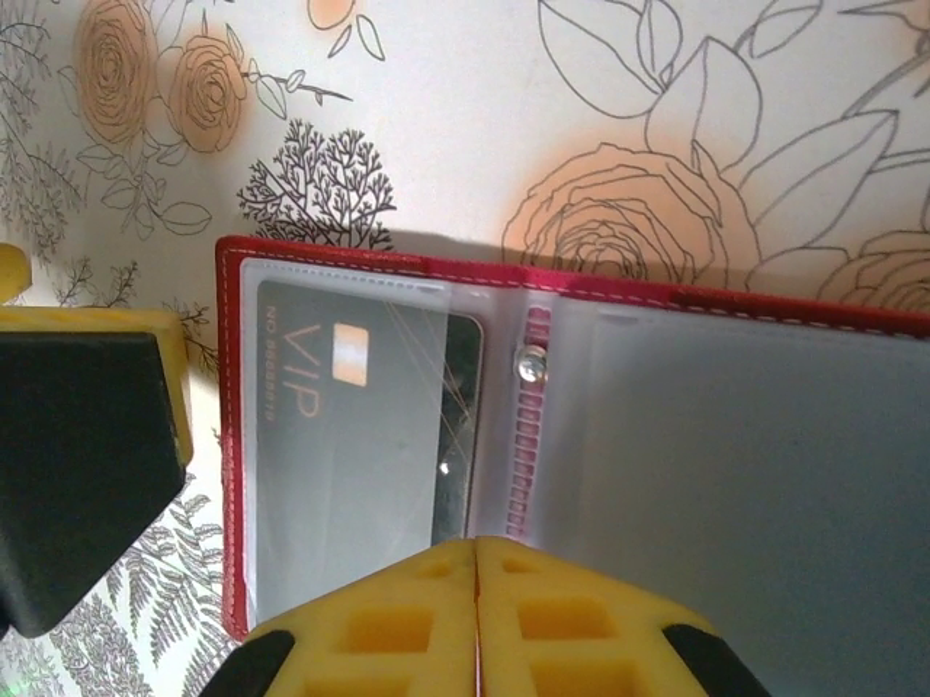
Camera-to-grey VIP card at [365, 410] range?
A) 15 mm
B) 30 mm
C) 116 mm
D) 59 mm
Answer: C
